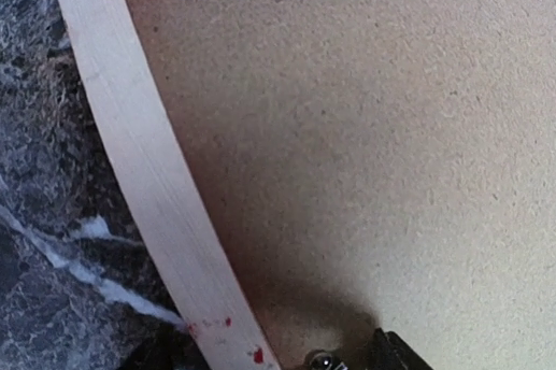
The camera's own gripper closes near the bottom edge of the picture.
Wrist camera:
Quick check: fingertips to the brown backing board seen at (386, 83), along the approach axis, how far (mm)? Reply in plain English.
The along-axis distance from the fingertips to the brown backing board seen at (386, 83) works out to 31 mm.
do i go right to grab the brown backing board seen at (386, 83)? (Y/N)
Y
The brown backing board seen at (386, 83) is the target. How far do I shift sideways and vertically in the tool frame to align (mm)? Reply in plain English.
The sideways and vertical offset from the gripper's axis to the brown backing board seen at (386, 83) is 31 mm to the right and 67 mm up.
